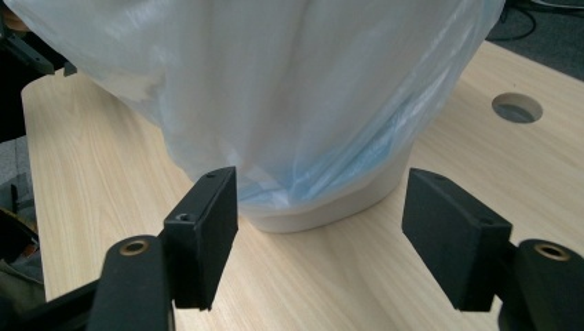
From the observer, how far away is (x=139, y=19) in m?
0.11

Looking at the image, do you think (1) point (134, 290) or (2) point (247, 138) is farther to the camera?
(2) point (247, 138)

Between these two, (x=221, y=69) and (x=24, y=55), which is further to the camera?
(x=24, y=55)

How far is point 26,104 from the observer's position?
48.7 cm

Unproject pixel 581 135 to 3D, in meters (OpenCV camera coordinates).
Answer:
(0.298, -0.030, 0.306)

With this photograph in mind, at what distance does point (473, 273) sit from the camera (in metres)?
0.07

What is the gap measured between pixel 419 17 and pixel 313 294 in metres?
0.22

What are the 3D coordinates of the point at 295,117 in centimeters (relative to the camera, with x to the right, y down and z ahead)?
(0.2, -2.4, 15.3)

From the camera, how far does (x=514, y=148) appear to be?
12.14 inches

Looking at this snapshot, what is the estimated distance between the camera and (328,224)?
0.942ft

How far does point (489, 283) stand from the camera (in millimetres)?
72

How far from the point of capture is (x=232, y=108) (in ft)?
0.47

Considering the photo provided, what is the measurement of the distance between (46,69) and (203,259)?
1.180 ft

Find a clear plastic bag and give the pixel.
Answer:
[289, 88]

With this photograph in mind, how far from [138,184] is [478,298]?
14.17 inches

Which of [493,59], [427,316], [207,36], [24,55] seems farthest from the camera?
[493,59]

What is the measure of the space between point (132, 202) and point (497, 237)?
0.35m

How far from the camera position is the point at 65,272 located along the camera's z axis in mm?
300
